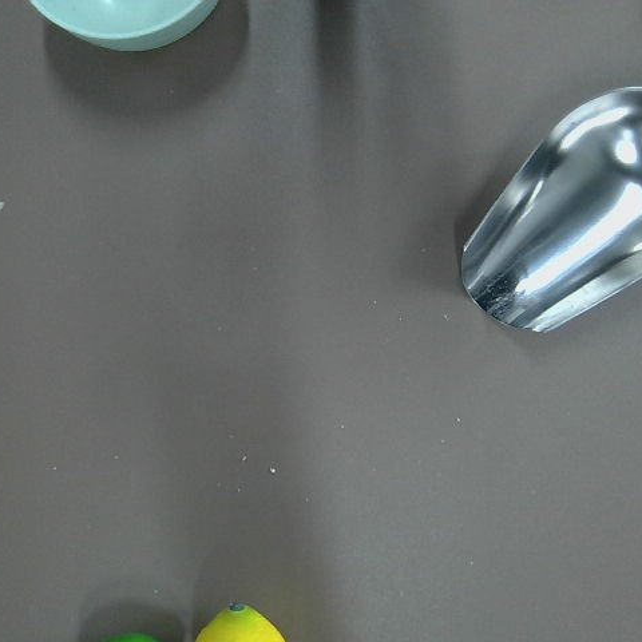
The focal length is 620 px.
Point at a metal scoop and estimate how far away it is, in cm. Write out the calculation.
Pixel: (606, 203)
Opposite edges: (553, 130), (641, 277)
Span in pixels = √((641 − 553)² + (277 − 130)²) = 171 px
Real span ≈ 9.7 cm
Distance = focal length × real span / span in pixels = 620 × 9.7 / 171 = 35.2 cm
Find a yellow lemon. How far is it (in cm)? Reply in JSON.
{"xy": [237, 622], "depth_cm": 35.5}
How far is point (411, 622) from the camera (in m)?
0.381
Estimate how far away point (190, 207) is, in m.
0.399
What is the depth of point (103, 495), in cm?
39.9
